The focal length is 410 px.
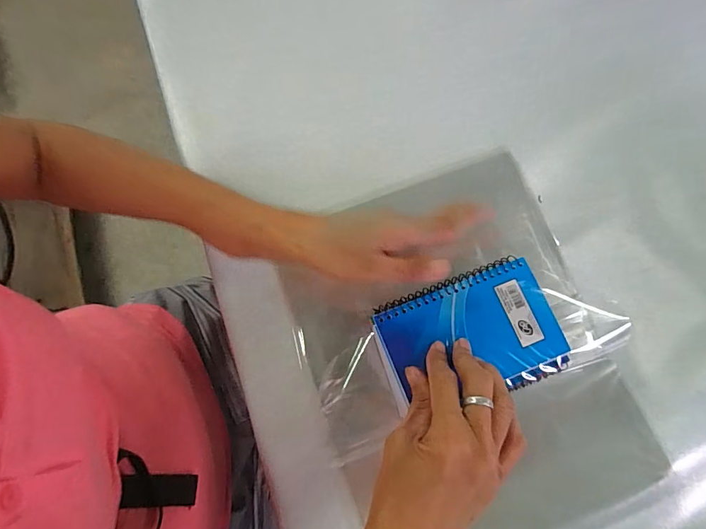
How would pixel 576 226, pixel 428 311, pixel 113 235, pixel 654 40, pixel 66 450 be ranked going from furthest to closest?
pixel 113 235
pixel 654 40
pixel 576 226
pixel 428 311
pixel 66 450

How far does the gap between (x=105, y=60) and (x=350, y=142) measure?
1.451 metres

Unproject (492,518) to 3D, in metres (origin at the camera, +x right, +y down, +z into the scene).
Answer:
(0.113, 0.205, 0.329)

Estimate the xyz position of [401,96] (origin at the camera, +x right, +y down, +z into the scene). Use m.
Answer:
(0.051, -0.176, 0.436)

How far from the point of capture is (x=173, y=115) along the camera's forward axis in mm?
416

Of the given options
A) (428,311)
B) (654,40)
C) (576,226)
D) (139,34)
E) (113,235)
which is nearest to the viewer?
(428,311)

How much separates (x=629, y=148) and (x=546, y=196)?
0.104 metres

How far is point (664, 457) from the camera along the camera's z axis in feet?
1.106

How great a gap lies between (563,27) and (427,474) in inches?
18.99

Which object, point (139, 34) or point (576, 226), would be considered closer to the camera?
point (576, 226)

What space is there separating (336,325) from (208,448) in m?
0.196

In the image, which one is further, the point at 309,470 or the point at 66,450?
the point at 309,470

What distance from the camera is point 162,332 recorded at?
0.472m

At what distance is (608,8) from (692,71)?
0.382 feet

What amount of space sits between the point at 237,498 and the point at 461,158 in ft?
1.420

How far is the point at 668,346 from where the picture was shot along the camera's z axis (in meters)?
0.364

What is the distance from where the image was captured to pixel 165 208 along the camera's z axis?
0.326 metres

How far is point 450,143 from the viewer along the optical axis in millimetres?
416

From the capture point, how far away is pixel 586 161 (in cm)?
41.5

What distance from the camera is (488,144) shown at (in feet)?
1.360

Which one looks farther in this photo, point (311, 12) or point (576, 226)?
point (311, 12)

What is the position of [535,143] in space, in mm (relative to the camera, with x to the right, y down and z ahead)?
(184, -122, 415)

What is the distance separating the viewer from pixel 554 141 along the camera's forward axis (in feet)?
1.370
